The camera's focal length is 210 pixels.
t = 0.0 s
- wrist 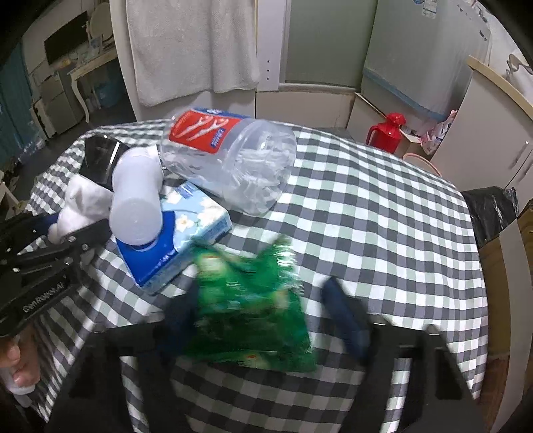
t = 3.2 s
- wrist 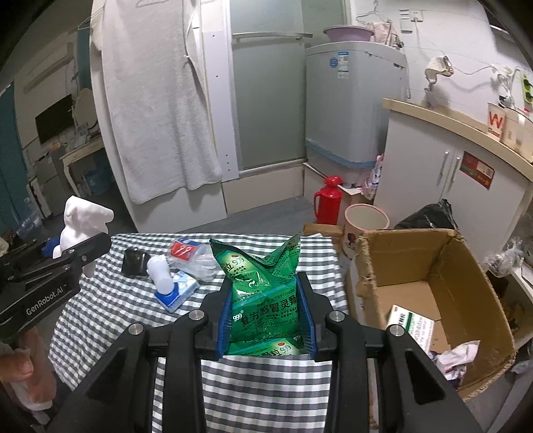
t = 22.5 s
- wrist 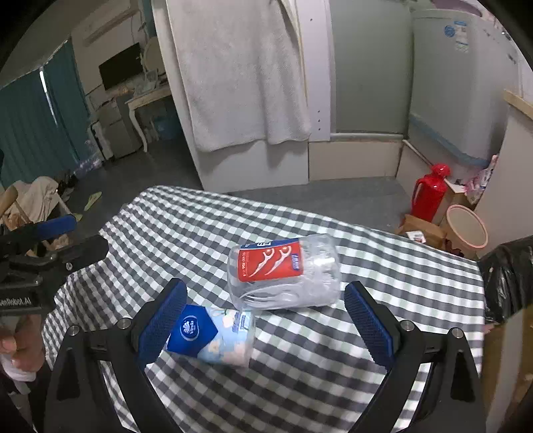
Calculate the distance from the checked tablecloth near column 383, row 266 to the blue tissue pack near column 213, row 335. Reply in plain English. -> About 17 centimetres apart.
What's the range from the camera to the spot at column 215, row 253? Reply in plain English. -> That's 24 centimetres.
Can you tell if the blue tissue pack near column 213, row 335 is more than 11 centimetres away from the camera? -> yes
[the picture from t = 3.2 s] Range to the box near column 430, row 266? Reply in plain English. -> I'd say 32 centimetres.
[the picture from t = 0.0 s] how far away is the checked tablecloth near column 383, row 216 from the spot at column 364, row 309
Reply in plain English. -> Best guess: 9 centimetres.
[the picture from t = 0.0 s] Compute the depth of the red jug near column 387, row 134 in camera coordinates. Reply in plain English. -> I'd say 67 centimetres.
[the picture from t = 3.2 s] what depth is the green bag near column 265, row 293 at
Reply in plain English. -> It's 10 centimetres away.
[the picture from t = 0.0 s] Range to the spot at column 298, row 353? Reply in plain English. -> The depth is 8 centimetres.
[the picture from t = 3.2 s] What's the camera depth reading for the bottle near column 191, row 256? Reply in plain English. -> Around 33 centimetres.
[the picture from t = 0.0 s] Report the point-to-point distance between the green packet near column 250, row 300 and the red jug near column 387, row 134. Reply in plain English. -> ~86 centimetres
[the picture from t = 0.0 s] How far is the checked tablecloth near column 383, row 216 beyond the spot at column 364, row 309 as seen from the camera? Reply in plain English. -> It's 6 centimetres deeper.
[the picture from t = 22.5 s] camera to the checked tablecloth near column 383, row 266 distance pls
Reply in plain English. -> I'd estimate 18 centimetres.
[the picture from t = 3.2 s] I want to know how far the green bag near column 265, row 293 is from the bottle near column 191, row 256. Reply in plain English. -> Around 26 centimetres.
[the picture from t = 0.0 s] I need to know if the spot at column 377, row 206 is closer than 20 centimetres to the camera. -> yes
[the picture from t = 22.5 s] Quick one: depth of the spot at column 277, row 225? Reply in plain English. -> Roughly 25 centimetres from the viewpoint.
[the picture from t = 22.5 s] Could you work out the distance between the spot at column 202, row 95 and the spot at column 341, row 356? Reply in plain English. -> roughly 96 centimetres
